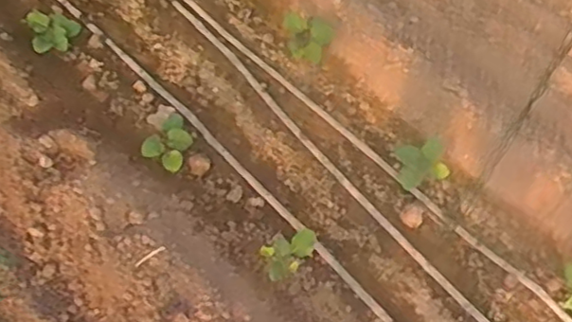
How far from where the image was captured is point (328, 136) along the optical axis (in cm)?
204.6

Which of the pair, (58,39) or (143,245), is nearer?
(143,245)

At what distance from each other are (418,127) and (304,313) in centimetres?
66.8

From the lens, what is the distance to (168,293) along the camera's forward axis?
5.507 feet

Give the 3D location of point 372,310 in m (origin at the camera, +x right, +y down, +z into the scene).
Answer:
(0.229, 0.394, 1.762)

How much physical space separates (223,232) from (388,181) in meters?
0.51

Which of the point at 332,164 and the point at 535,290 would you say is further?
the point at 332,164

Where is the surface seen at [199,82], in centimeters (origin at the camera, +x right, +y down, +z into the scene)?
(-27.8, -25.1, 214.2)

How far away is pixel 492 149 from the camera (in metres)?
1.94

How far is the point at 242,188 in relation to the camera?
6.304 ft

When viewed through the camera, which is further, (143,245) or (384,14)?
(384,14)

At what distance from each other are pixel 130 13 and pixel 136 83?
12.40 inches

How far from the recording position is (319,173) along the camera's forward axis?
1.97 meters

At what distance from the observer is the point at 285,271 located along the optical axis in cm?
178.8

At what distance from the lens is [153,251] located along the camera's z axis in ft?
5.67

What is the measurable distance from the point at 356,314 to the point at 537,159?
708mm

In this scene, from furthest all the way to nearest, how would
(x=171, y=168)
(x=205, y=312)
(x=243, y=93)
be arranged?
(x=243, y=93), (x=171, y=168), (x=205, y=312)

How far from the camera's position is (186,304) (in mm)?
1669

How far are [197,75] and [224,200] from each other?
1.538ft

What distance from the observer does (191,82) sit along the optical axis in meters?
2.15

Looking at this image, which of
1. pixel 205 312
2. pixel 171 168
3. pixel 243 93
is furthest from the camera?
pixel 243 93

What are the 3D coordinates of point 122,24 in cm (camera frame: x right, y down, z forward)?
(-54.5, -45.6, 222.9)

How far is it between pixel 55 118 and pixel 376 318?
1112 millimetres
